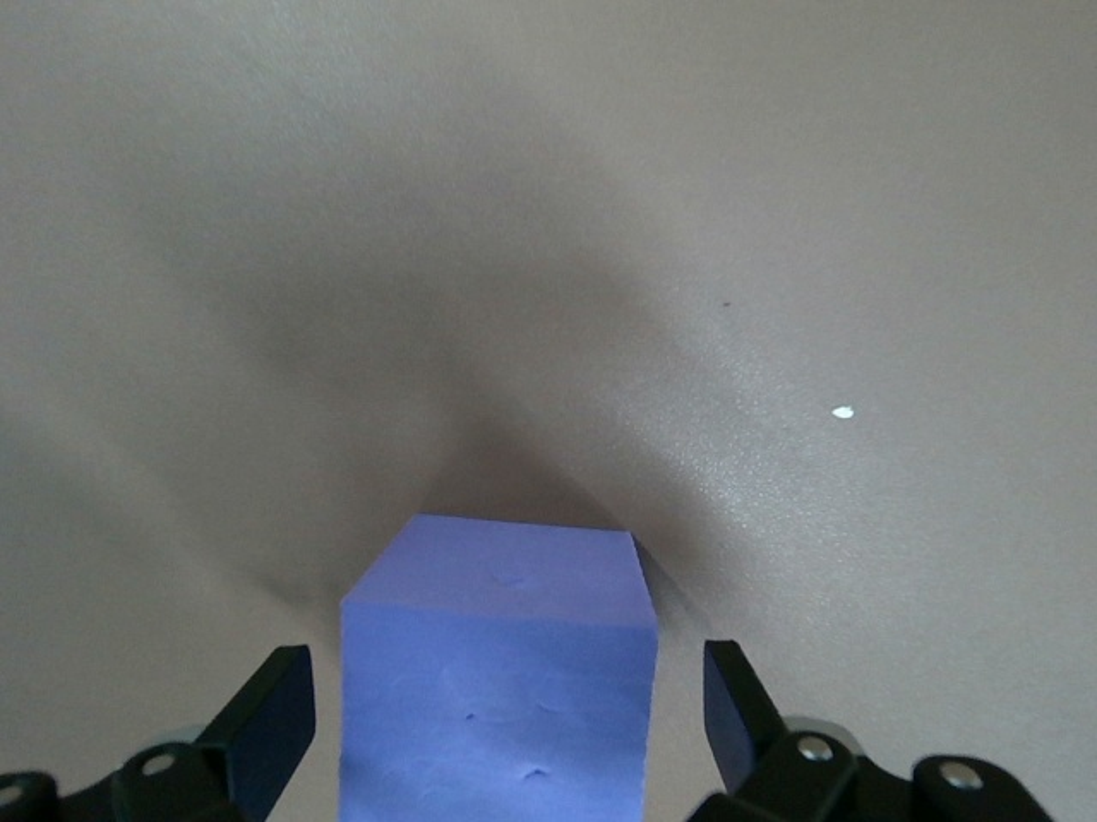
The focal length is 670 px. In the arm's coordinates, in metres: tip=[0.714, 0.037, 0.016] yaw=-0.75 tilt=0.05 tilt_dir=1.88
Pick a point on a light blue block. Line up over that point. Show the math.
Light blue block: pixel (501, 641)
Spot straight below the gripper: (509, 654)
Gap right in the image ≈ 0.003 m
Gap up in the image ≈ 0.022 m
Image right, in the arm's axes = (cos(yaw), sin(yaw)) = (cos(-0.75), sin(-0.75)) = (0.732, -0.682)
Image up, in the arm's axes = (-sin(yaw), cos(yaw)) = (0.682, 0.732)
Move = gap right * image right + gap up * image up = 0.003 * (0.732, -0.682) + 0.022 * (0.682, 0.732) = (0.017, 0.014) m
Goal = tip + move = (0.714, 0.037) + (0.017, 0.014) = (0.731, 0.051) m
Distance to move = sqrt(0.017^2 + 0.014^2) = 0.022 m
Lined up to begin with (within 0.02 m)? 0.022 >= 0.02, so no
